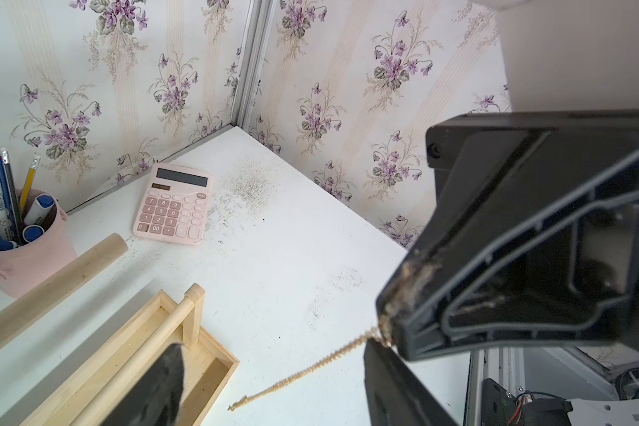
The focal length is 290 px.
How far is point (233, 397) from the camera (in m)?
0.391
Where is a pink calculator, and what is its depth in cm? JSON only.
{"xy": [172, 211], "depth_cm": 52.9}
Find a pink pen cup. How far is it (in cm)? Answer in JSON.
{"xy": [20, 267], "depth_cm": 34.5}
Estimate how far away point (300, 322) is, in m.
0.485
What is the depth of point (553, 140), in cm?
8.9
